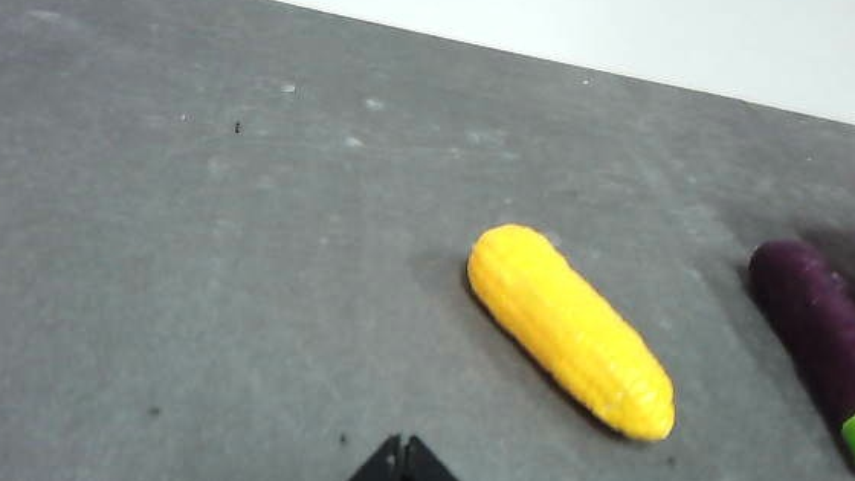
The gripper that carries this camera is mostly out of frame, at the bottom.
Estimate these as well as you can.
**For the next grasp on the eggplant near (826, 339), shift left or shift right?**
The side of the gripper that the eggplant near (826, 339) is on is the right.

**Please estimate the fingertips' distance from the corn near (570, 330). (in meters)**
The distance separating the corn near (570, 330) from the fingertips is 0.194 m.

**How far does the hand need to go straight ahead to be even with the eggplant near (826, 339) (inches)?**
The approach-axis offset between the TCP and the eggplant near (826, 339) is 8.9 in.

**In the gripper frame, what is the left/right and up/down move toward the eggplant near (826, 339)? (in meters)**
The sideways and vertical offset from the gripper's axis to the eggplant near (826, 339) is 0.224 m right and 0.067 m down.

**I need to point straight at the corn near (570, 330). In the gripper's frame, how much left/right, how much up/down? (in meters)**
To line the gripper up with the corn near (570, 330) in its own frame, it should move 0.075 m right and 0.041 m down.

